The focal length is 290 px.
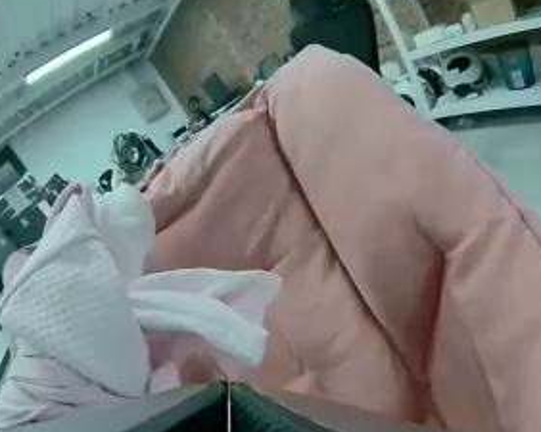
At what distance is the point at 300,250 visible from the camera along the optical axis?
394 mm

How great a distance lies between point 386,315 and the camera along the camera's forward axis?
1.073ft

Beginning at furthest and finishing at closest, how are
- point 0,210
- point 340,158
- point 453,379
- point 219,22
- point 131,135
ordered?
point 0,210
point 219,22
point 131,135
point 340,158
point 453,379

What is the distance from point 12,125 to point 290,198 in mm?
5419

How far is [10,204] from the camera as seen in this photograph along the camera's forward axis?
395.3 centimetres

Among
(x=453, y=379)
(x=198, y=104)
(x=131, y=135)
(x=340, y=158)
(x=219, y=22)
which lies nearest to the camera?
(x=453, y=379)

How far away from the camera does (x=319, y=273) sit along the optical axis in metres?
0.38

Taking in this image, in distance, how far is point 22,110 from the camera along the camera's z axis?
3.60 meters

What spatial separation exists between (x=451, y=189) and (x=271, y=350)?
28.9cm

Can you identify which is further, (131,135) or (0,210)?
(0,210)

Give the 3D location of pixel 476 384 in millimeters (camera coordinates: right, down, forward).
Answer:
(189, 143, 210)

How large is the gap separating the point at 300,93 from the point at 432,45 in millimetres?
1890

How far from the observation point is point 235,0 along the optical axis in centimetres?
306.5

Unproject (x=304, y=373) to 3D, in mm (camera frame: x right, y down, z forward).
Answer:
(49, 209, 358)

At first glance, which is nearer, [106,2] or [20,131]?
[106,2]

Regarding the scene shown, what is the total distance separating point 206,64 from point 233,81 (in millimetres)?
591

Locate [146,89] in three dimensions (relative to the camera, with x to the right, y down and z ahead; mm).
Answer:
(-2160, -2332, 4787)

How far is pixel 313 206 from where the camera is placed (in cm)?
39.2

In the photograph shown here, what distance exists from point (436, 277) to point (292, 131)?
24.7cm

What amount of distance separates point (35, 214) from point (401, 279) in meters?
5.76

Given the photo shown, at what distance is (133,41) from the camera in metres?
4.24

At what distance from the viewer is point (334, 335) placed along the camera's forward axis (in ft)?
1.16

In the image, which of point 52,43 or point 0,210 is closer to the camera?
point 52,43
